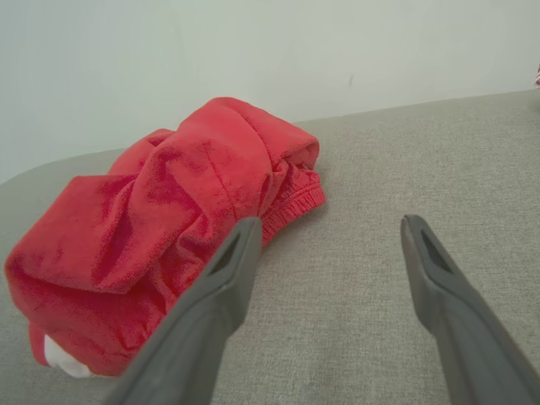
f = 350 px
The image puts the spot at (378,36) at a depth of 511 millimetres.
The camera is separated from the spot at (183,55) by 635 millimetres.
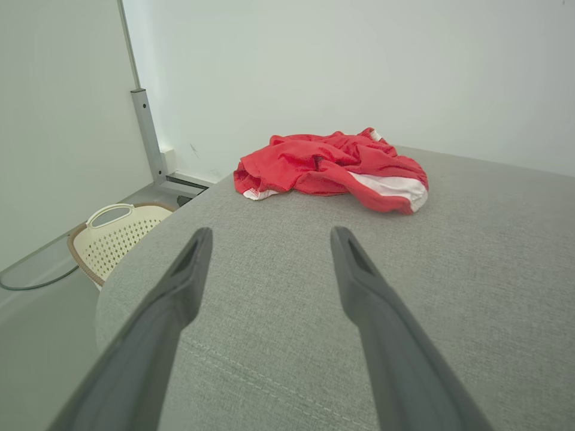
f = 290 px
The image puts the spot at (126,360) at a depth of 57 millimetres.
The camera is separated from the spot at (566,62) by 524 millimetres.
